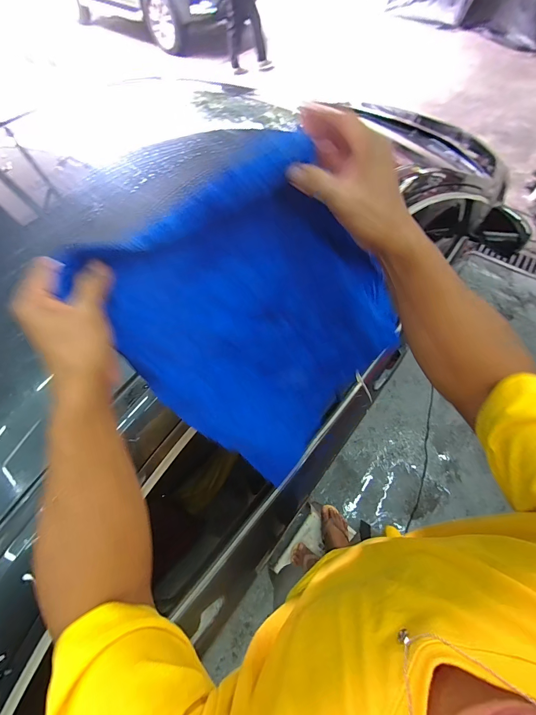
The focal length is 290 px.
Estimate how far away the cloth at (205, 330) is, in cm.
37.2
